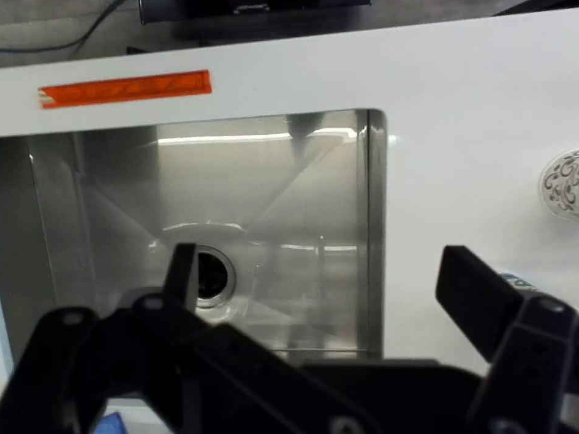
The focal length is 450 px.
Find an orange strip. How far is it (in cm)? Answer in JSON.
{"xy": [124, 89], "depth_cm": 56.5}
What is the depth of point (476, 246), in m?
0.537
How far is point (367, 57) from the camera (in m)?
0.507
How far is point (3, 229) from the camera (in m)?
0.703
